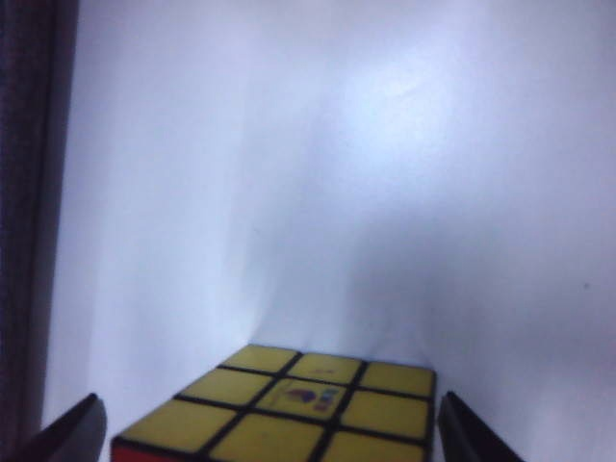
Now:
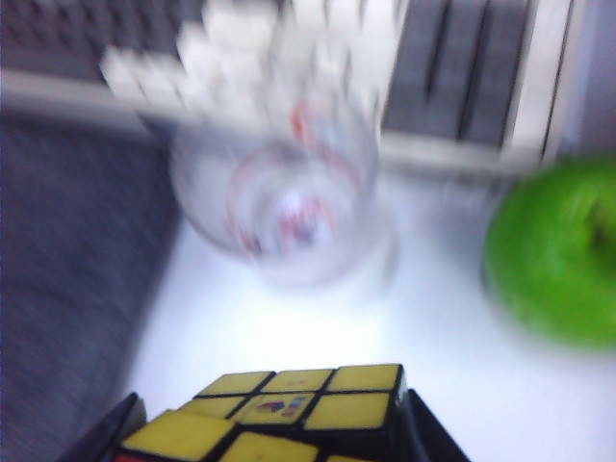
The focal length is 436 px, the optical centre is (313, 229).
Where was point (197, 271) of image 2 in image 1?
out of view
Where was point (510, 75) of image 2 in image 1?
out of view
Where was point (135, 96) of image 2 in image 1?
out of view
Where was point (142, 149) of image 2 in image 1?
out of view
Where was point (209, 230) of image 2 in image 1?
out of view
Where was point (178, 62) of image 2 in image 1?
out of view
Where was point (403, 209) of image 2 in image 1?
out of view
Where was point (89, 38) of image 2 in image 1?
out of view
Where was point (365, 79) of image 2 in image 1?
out of view
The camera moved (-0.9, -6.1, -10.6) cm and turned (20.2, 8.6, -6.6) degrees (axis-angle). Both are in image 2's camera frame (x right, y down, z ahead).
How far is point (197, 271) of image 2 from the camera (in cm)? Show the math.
Same point in image 1: out of view, so can't triangulate
Depth ≈ 26.2 cm
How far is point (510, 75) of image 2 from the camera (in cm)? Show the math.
Same point in image 1: out of view, so can't triangulate
Depth ≈ 21.5 cm
